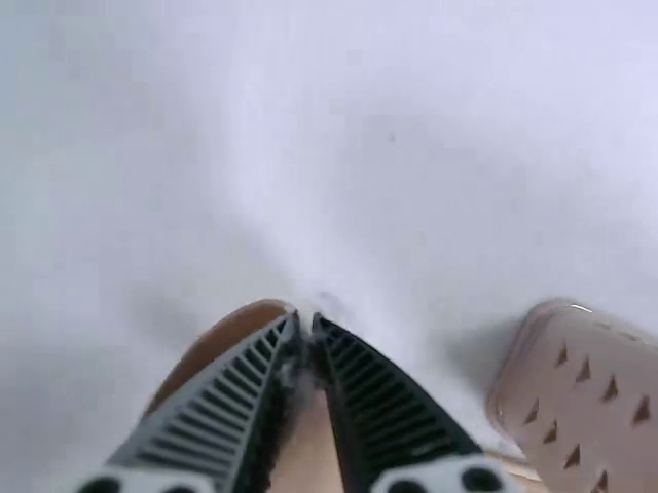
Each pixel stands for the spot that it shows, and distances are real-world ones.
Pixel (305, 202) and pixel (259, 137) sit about 0.034 m from each other.
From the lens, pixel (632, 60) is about 0.194 m away.
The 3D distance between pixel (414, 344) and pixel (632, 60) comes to 0.153 m.
